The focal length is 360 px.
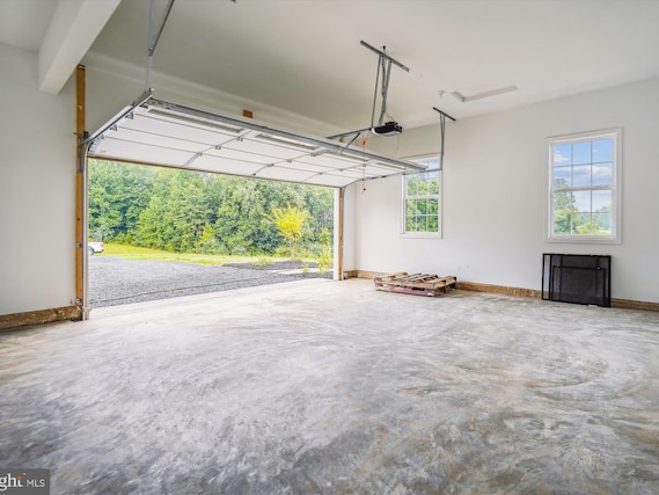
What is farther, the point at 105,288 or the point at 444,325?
the point at 105,288

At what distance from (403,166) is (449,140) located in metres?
1.47

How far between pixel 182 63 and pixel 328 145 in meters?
2.36

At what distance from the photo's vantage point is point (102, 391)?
275 cm

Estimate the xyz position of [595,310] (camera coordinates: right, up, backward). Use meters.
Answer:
(4.20, -0.98, -5.57)

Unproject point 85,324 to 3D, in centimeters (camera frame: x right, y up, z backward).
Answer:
(-315, -98, -476)

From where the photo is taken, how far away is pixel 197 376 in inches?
120

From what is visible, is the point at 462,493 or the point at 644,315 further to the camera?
the point at 644,315

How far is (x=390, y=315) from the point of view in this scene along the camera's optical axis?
522 centimetres

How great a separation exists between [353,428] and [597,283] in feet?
18.8

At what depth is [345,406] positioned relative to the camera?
2471mm

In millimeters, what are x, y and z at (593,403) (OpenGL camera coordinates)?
(1859, -1100, -2486)

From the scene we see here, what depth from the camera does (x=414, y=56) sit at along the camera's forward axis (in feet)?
16.3

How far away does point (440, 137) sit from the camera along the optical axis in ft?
25.5

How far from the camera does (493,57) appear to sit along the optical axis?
497cm

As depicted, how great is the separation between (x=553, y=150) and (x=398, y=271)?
3.97 meters

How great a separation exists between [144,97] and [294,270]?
871 centimetres

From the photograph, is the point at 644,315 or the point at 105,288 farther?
the point at 105,288

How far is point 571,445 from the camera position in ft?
6.52

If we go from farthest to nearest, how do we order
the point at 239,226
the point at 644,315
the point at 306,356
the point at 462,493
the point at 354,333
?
the point at 239,226 → the point at 644,315 → the point at 354,333 → the point at 306,356 → the point at 462,493

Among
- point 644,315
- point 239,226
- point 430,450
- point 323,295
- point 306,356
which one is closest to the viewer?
point 430,450

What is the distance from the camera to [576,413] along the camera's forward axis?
2.36m

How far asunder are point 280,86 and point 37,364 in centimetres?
494
